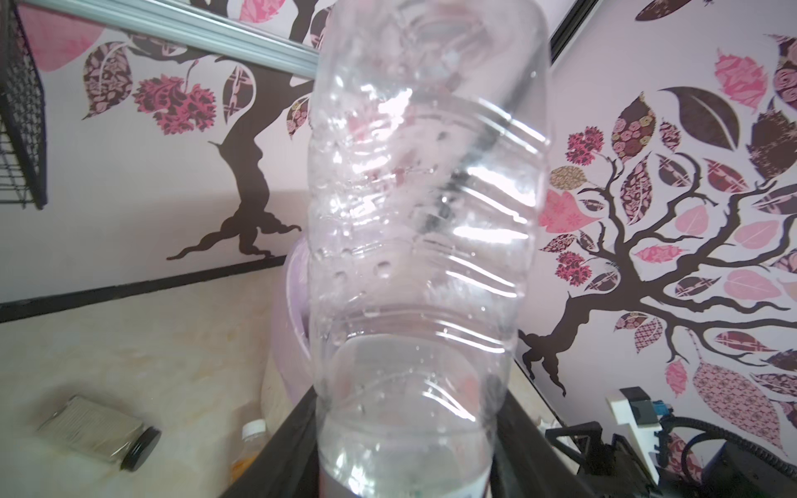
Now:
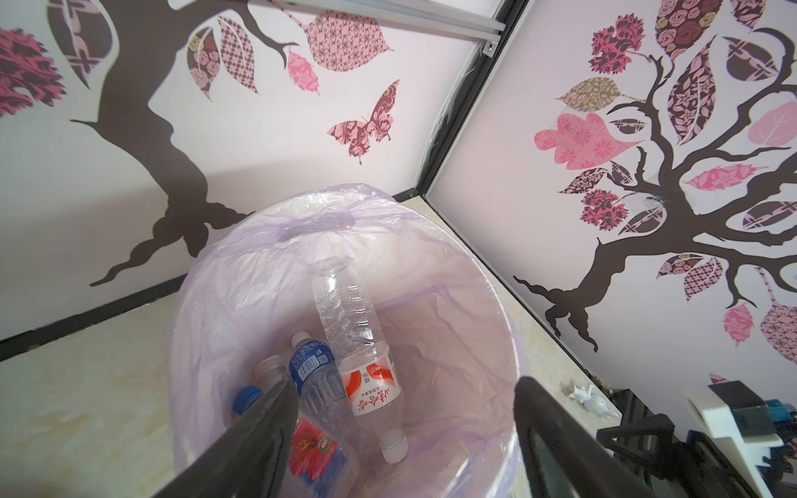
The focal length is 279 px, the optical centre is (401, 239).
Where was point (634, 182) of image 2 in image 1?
[596, 249]
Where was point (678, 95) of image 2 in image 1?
[627, 188]
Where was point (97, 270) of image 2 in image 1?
[175, 248]
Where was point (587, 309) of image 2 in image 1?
[557, 355]
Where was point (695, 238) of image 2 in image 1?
[641, 300]
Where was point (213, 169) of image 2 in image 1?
[277, 188]
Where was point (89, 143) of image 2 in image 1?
[212, 157]
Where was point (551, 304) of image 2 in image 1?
[527, 347]
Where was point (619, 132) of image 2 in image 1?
[586, 208]
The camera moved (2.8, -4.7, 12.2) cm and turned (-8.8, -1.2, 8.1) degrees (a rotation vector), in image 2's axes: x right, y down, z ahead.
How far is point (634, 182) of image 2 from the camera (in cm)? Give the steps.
Match in image 1: (596, 249)
Lens distortion: small
Corrected for the turn = (596, 249) rotated by (8.8, 1.2, -8.1) degrees = (604, 177)
Disparity in x = 604 - 634 = -30 px
Pixels from centre = 604 - 401 = 203 px
Depth = (focal length * move right - pixels from centre * move ahead) / disparity = (279 * 2.8 - 203 * 12.2) / (-30) = (781.2 - 2476.6) / (-30) = -1695.4 / (-30) = 56.5 cm
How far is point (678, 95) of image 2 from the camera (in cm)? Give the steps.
Match in image 1: (627, 188)
Lens distortion: small, but non-square pixels can throw off triangulation
Depth ~ 48.2 cm
